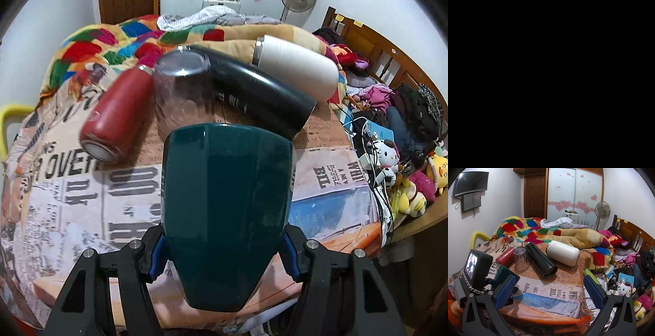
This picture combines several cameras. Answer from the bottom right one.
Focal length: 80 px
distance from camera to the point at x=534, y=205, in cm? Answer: I'd say 239.8 cm.
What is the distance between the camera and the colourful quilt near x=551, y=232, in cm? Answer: Roughly 81.6 cm from the viewpoint.
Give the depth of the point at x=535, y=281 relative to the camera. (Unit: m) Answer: The point at x=535, y=281 sits about 0.288 m away.
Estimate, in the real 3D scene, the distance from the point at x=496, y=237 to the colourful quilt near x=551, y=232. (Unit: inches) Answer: That's roughly 26.1 in.
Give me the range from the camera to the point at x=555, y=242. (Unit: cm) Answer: I'd say 34.9 cm.
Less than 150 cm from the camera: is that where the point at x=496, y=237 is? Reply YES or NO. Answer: YES
